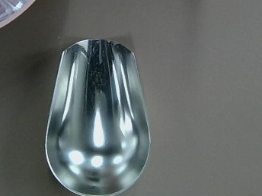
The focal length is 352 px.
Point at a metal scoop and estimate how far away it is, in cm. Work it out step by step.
Position in the image: (97, 119)
Edges: (46, 132), (149, 147)
Apparent span = √((149 − 46)² + (147 − 132)²) = 104 px
Real span ≈ 9.8 cm
Depth = focal length × real span ÷ apparent span = 352 × 9.8 ÷ 104 = 33.2 cm
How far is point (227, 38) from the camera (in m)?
0.368
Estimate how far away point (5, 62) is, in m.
0.357
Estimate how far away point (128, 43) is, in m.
0.363
